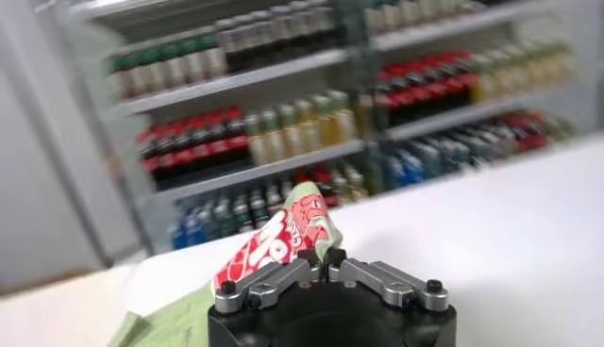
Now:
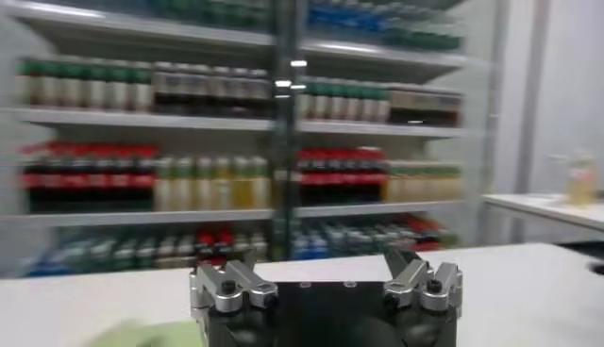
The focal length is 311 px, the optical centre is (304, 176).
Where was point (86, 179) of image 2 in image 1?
[192, 152]
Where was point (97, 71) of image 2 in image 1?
[169, 49]
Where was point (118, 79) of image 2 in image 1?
[189, 51]
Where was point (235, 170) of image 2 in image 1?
[318, 109]
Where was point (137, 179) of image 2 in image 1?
[232, 141]
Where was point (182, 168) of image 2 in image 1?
[269, 120]
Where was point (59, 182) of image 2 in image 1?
[172, 159]
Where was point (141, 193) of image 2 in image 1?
[239, 153]
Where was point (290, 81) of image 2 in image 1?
[353, 0]
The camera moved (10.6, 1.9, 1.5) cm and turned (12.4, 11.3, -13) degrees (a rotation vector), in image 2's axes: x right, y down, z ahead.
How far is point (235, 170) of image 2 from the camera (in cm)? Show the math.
Match in image 1: (318, 109)
Lens distortion: small
Without the rotation = (318, 109) rotated by (-12.4, -11.3, 13) degrees = (264, 175)
Parallax in x = 264 - 235 = 29 px
Pixels from centre = 264 - 304 = -40 px
Depth = (focal length * move right - pixels from centre * move ahead) / parallax = (311 * 10.6 - (-40) * 1.5) / 29 = (3296.6 - (-60)) / 29 = 3356.6 / 29 = 115.7 cm
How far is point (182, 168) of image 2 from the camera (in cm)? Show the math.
Match in image 1: (269, 120)
Lens distortion: small
Without the rotation = (269, 120) rotated by (-12.4, -11.3, 13) degrees = (213, 173)
Parallax in x = 213 - 182 = 31 px
Pixels from centre = 213 - 304 = -91 px
Depth = (focal length * move right - pixels from centre * move ahead) / parallax = (311 * 10.6 - (-91) * 1.5) / 31 = (3296.6 - (-136.5)) / 31 = 3433.1 / 31 = 110.7 cm
